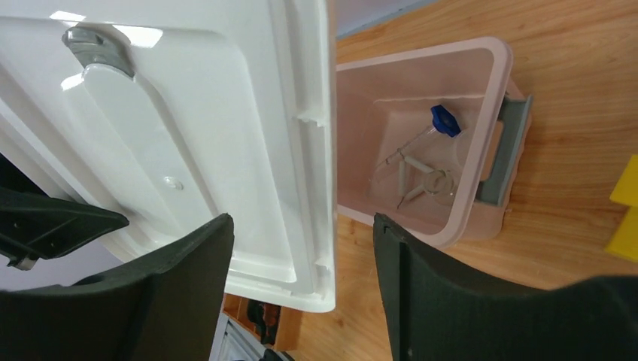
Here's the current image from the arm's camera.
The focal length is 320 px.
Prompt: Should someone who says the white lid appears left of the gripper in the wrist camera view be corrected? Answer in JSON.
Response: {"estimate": "no"}

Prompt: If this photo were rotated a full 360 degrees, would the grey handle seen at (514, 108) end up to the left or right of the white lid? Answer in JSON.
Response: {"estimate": "right"}

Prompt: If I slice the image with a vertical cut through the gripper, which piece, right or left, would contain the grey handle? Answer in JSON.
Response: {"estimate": "right"}

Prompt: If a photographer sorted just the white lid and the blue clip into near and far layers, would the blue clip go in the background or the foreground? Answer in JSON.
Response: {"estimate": "the background"}

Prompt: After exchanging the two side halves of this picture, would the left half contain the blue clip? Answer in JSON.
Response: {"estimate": "yes"}

